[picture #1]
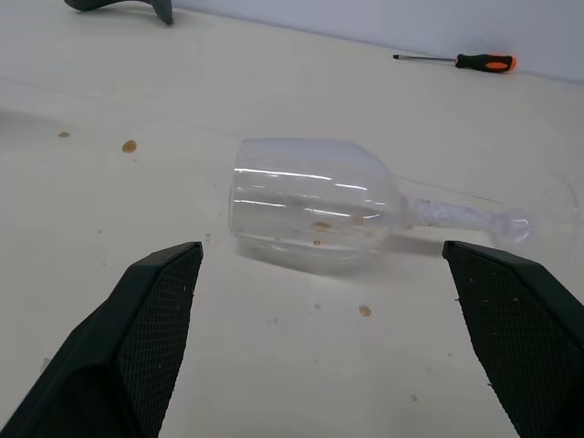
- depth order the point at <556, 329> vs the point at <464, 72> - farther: the point at <464, 72>
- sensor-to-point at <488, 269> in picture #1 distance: 82 mm
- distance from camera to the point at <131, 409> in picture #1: 61 mm
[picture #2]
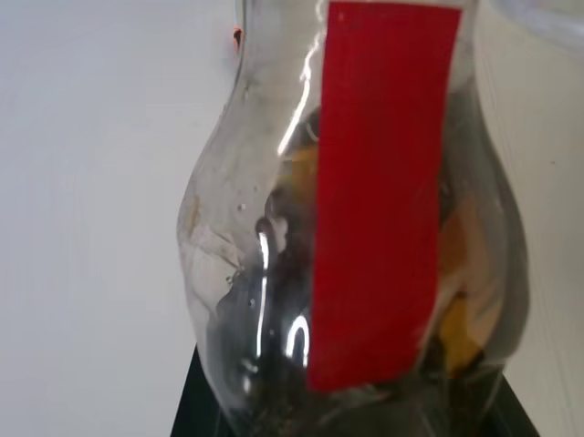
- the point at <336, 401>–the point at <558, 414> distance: 238 mm
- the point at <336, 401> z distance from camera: 56 mm
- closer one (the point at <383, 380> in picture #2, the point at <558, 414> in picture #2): the point at <383, 380> in picture #2
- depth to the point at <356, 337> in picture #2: 86 mm
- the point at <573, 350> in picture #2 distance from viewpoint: 204 mm
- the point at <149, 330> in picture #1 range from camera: 67 mm
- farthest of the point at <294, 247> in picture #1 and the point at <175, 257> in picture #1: the point at <294, 247> in picture #1
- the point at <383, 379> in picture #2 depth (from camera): 61 mm
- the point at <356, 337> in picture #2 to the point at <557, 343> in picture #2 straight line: 196 mm
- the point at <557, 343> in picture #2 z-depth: 210 mm
